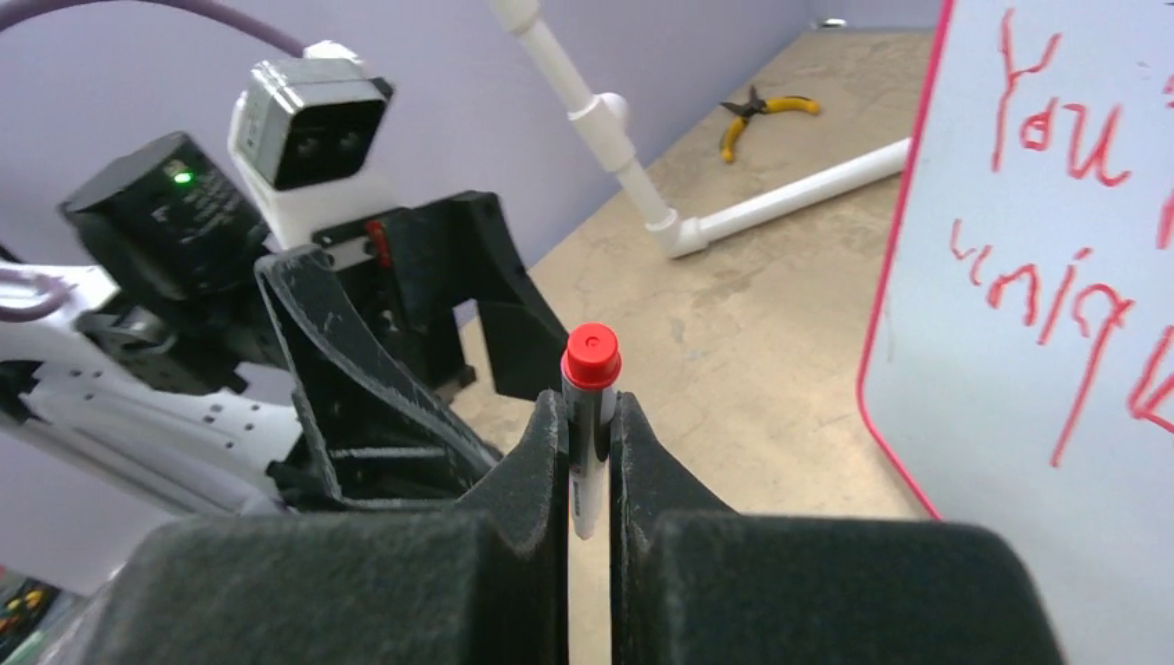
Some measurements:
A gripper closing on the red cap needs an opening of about 0.4 inches.
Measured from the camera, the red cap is 4.2 inches away.
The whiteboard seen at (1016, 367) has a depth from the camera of 9.7 inches.
